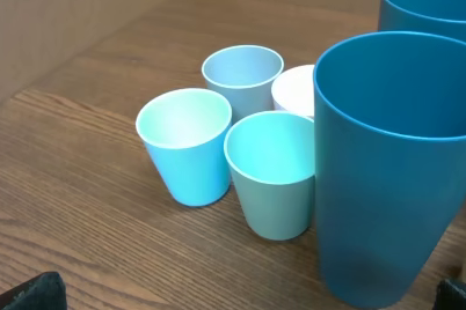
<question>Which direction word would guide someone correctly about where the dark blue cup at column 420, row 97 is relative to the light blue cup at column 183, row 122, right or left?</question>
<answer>right</answer>
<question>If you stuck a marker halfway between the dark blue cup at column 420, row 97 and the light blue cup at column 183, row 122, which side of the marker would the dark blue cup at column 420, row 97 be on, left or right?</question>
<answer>right</answer>
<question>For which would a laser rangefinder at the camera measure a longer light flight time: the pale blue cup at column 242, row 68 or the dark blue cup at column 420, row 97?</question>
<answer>the pale blue cup</answer>
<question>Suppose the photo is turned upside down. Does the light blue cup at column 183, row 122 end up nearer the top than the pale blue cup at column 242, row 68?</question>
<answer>yes</answer>
